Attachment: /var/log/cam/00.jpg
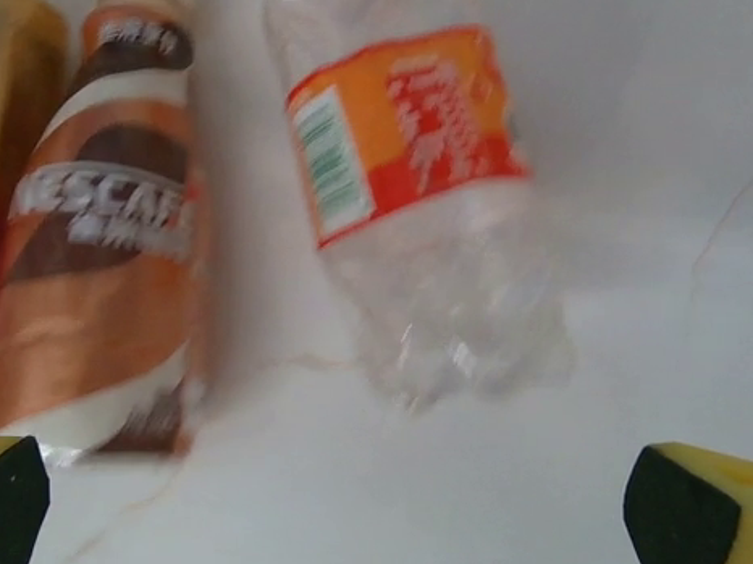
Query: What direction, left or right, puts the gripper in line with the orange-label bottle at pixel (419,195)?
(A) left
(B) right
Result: B
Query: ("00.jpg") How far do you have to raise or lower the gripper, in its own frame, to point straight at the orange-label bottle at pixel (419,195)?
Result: 0.018m up.
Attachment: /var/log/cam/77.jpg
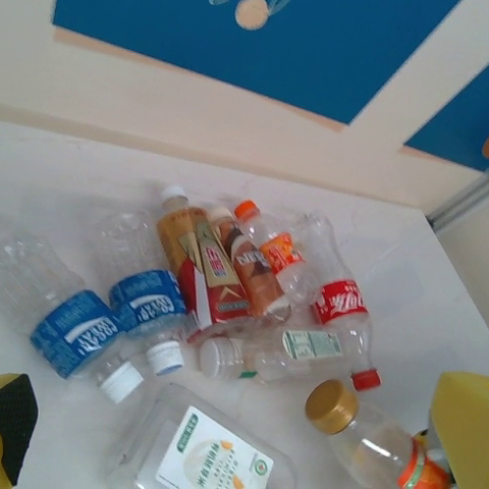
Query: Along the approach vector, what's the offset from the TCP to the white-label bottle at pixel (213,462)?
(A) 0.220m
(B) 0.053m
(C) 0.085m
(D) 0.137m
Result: D
